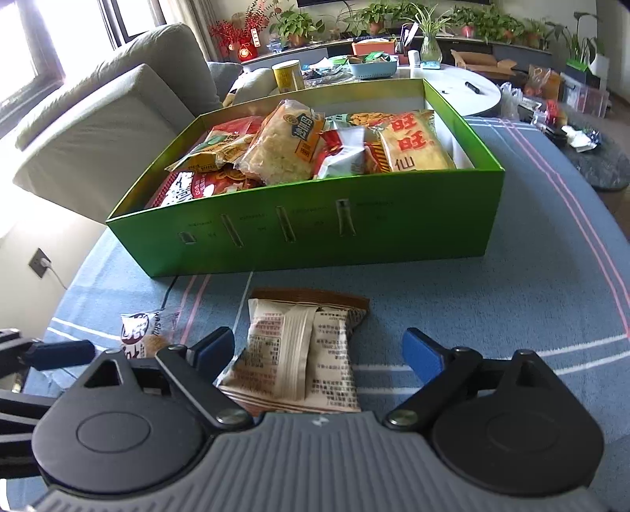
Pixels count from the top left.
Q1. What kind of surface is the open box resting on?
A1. A table covered with a blue cloth

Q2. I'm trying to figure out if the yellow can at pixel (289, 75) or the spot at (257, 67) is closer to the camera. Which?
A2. the yellow can at pixel (289, 75)

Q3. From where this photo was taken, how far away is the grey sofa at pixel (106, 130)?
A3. 40 cm

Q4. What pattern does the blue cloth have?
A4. White and pink stripes

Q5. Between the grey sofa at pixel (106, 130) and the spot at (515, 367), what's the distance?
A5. 62 cm

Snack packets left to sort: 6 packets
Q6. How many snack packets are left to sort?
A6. There are 6 packets left to sort.

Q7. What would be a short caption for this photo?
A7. Gripper facing packaged snacks and a green box

